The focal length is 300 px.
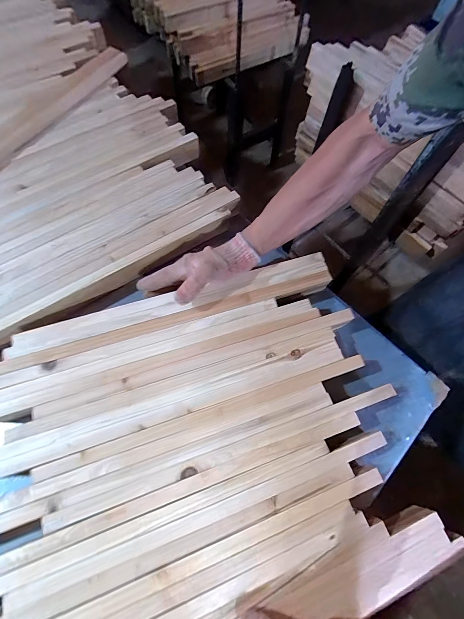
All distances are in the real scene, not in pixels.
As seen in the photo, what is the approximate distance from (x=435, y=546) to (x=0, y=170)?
0.883 meters

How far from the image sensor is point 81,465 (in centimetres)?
38.2

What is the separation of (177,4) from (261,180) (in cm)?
73.3

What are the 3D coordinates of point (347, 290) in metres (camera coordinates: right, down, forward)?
(0.515, -0.084, 1.346)

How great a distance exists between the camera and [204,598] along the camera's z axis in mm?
335

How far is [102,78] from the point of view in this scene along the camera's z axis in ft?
2.156

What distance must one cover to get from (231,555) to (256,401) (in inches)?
6.98

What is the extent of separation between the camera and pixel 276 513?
37.2 centimetres

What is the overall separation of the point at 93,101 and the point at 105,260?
1.248 ft

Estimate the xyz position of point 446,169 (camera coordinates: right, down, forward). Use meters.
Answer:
(0.477, -0.312, 0.673)

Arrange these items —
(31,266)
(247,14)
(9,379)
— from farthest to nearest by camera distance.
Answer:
1. (247,14)
2. (31,266)
3. (9,379)

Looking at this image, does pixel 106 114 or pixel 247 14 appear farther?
pixel 247 14

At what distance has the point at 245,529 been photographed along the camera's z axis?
1.195 ft

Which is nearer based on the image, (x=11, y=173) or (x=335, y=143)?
(x=335, y=143)

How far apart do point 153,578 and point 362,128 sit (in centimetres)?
57.4

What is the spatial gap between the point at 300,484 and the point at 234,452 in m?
0.093

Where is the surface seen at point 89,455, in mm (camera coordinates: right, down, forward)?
(-182, 187, 387)

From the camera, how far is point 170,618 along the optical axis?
1.073ft

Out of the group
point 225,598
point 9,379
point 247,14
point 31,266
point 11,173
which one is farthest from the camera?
point 247,14

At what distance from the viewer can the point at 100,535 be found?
0.353 metres

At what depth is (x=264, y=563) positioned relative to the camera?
0.350 metres

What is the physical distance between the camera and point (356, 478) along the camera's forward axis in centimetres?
39.4
